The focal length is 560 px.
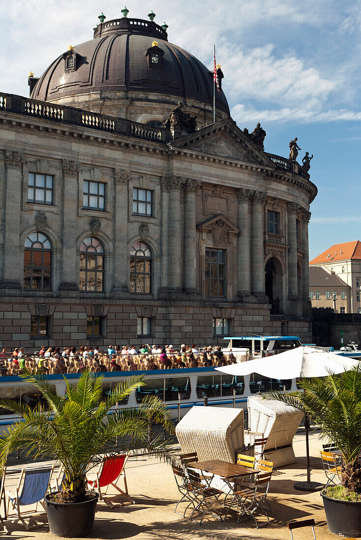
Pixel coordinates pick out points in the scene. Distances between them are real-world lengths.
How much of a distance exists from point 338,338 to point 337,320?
6.78 ft

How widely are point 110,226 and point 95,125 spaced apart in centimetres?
744

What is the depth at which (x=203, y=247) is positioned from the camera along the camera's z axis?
150 feet

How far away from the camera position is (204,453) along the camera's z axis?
1432 cm

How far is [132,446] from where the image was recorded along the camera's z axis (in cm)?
1179

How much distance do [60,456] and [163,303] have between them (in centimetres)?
3214

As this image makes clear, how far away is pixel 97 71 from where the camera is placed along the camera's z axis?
185 ft

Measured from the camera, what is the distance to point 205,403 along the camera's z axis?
2309cm

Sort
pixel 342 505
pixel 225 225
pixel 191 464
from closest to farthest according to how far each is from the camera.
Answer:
pixel 342 505 → pixel 191 464 → pixel 225 225

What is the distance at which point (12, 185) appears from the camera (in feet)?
120

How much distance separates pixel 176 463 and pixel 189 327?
2955 cm

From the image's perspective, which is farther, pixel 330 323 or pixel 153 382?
pixel 330 323

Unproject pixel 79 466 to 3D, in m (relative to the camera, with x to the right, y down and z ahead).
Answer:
(-1.94, 3.80, 10.77)

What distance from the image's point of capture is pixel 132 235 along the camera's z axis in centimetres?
4238

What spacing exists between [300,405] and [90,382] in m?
5.30

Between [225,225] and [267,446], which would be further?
[225,225]

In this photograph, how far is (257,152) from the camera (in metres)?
48.7

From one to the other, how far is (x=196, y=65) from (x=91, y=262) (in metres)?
31.1

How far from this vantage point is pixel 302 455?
717 inches

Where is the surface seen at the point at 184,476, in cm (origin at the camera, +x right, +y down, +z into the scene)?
(9, 461, 1245)

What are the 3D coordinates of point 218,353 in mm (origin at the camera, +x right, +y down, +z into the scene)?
(1883, 4197, 27984)

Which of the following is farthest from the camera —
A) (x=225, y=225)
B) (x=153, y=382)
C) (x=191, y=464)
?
(x=225, y=225)

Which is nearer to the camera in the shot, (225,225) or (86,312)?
(86,312)
